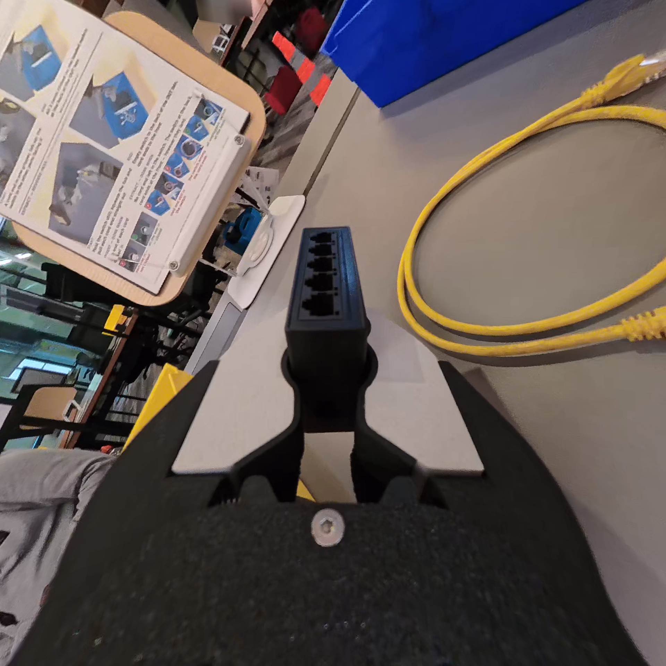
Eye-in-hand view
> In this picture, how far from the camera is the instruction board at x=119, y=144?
That's 37.3 cm.
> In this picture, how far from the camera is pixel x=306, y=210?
That's 46.2 cm.
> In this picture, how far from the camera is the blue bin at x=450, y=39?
That's 27.8 cm.
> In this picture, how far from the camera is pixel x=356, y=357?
That's 8.6 cm.
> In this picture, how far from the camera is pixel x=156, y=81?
That's 37.0 cm.
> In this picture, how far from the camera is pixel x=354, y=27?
That's 30.1 cm.
